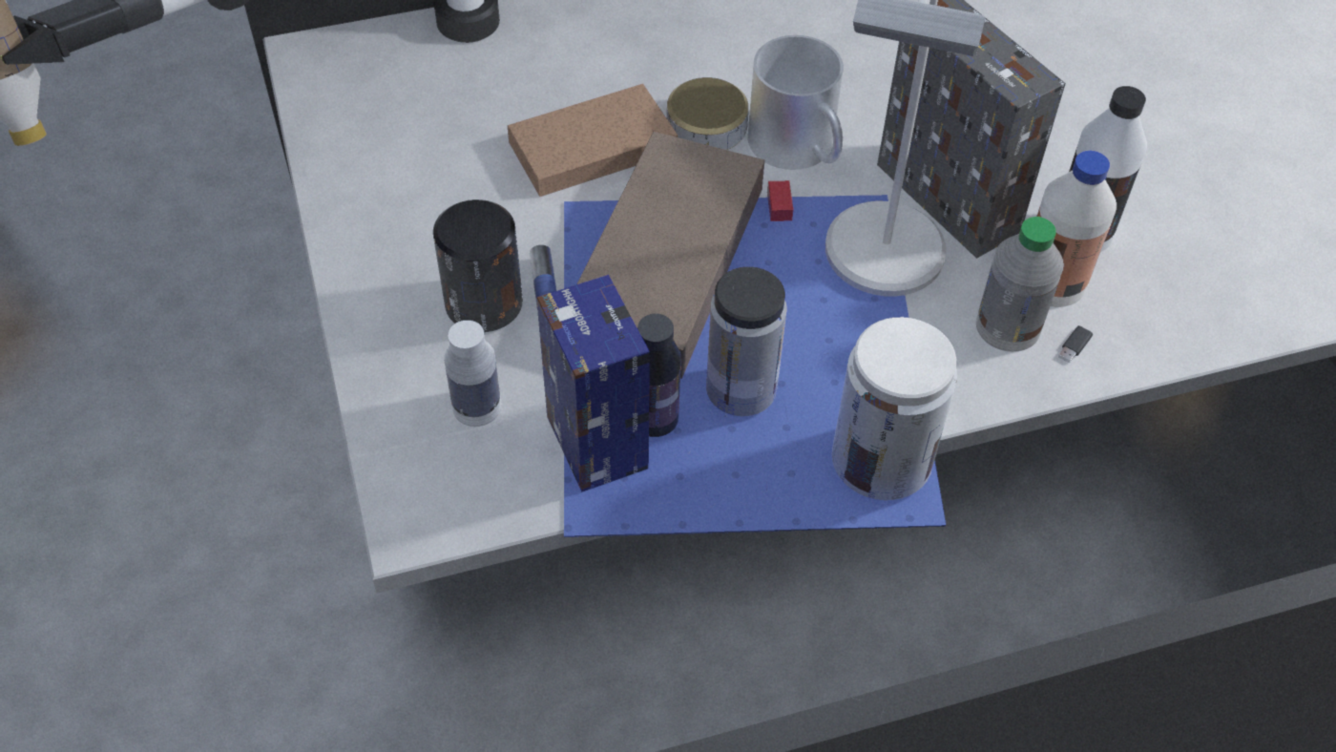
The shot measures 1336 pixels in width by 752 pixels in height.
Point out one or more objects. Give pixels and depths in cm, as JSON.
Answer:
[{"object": "jar", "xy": [745, 341], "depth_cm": 125.5}, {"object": "block", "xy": [780, 200], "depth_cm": 148.4}]

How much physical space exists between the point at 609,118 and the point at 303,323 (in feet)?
3.343

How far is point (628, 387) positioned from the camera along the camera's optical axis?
1.205 meters

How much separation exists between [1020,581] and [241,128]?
5.087 feet

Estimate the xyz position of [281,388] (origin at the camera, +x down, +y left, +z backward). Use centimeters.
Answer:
(2.0, 59.9, -232.0)

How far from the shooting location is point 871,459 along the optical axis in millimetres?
1248

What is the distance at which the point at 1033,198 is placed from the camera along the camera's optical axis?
4.984 feet

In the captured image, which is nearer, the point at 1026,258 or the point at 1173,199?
the point at 1026,258

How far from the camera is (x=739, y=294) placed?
4.104ft

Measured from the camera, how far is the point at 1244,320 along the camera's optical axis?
4.685 ft

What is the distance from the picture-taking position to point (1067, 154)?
1558mm

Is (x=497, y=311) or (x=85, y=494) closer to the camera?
(x=497, y=311)

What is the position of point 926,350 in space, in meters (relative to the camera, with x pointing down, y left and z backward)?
(-0.020, -0.207, -1.202)

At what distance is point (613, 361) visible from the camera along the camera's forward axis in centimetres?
117.1

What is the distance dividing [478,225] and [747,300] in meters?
0.263

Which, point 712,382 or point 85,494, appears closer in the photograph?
point 712,382

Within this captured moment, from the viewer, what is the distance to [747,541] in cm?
216.8

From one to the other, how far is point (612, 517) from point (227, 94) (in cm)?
173.1
